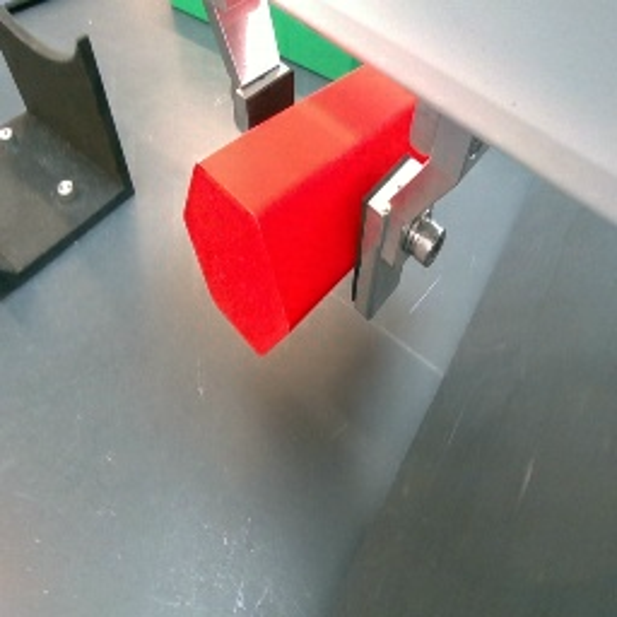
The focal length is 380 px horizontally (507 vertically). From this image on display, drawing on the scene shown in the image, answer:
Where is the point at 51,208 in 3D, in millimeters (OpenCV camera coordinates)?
(-154, -46, 229)

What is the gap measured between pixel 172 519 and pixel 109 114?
0.565 ft

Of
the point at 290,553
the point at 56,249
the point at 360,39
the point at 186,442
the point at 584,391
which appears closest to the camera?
the point at 360,39

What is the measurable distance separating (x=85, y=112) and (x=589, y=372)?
0.866 feet

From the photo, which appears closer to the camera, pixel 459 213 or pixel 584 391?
pixel 584 391

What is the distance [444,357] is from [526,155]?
135 mm

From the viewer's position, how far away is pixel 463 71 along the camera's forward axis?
6.4cm

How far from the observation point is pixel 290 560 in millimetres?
142

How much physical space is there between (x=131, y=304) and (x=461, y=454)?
0.169 meters

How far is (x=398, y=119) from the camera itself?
13.6 centimetres

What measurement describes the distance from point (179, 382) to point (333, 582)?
0.095 m

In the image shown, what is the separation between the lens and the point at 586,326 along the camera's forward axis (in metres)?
0.135

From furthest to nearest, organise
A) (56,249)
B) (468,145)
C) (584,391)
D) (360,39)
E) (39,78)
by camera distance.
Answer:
(39,78), (56,249), (584,391), (468,145), (360,39)

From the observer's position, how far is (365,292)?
5.36 inches

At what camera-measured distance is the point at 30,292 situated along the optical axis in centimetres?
20.5

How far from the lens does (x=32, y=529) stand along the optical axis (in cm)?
14.7

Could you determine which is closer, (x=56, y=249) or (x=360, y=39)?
(x=360, y=39)

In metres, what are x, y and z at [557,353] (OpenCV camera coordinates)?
(0.093, 0.012, 0.136)

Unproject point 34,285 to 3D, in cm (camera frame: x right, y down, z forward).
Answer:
(-14.9, -1.0, 20.8)

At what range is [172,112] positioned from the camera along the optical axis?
11.68 inches

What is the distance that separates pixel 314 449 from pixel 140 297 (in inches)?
4.47

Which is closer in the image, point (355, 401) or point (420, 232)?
point (420, 232)

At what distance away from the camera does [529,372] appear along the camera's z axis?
13.9 cm
